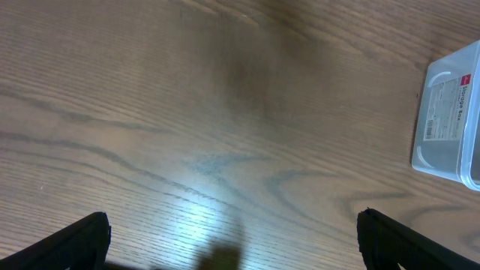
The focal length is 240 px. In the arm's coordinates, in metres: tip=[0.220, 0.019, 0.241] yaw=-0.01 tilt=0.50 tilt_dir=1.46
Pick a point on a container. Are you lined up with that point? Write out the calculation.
Container: pixel (445, 153)
Spot straight below the gripper: (231, 166)
Offset right in the image ~ 0.251 m
Offset up in the image ~ 0.023 m
Image right, in the arm's axes = (cos(yaw), sin(yaw)) = (cos(-0.01), sin(-0.01)) = (1.000, -0.010)
Image up, in the arm's axes = (-sin(yaw), cos(yaw)) = (0.010, 1.000)
Move = offset right * image right + offset up * image up = 0.251 * (1.000, -0.010) + 0.023 * (0.010, 1.000) = (0.251, 0.020) m
New position = tip + move = (0.220, 0.019) + (0.251, 0.020) = (0.471, 0.039) m
Distance to move = sqrt(0.251**2 + 0.020**2) = 0.252 m
Lined up (within 0.02 m)? 0.252 >= 0.02, so no
